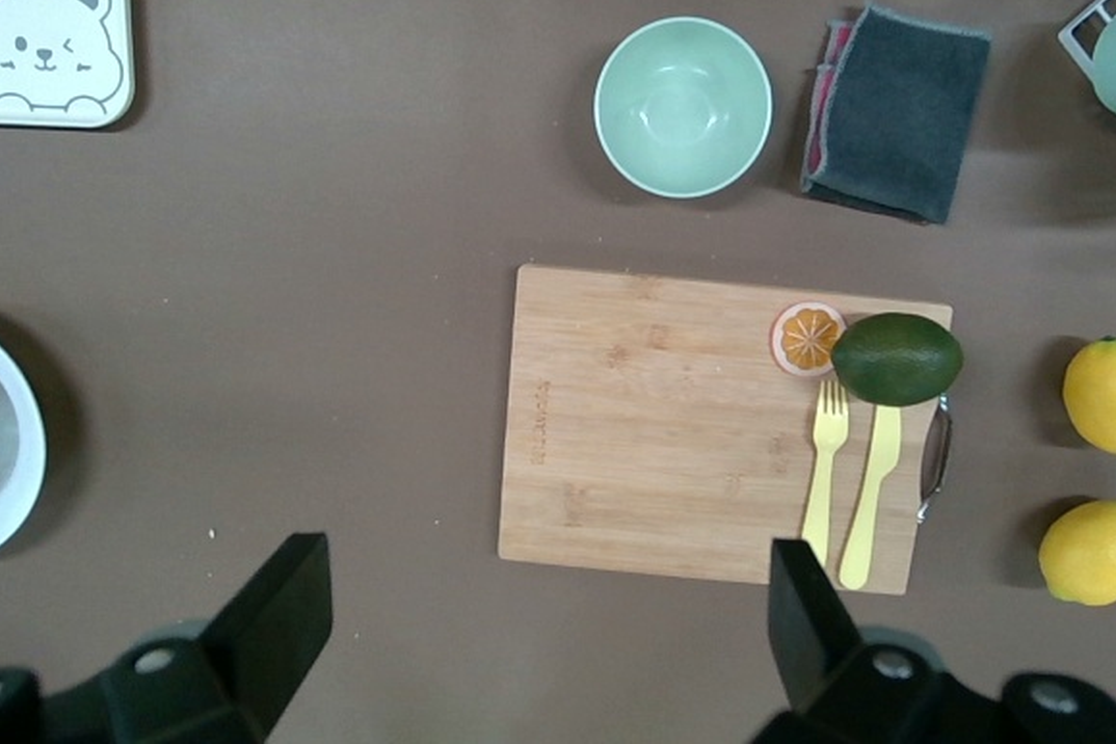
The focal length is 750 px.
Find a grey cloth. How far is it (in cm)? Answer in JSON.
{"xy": [891, 122], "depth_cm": 53.4}
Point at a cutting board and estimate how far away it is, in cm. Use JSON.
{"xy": [660, 455], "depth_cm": 58.1}
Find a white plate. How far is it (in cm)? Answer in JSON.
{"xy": [12, 415], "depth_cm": 59.0}
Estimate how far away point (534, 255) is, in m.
0.576
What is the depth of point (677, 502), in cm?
58.7
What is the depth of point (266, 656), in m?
0.122
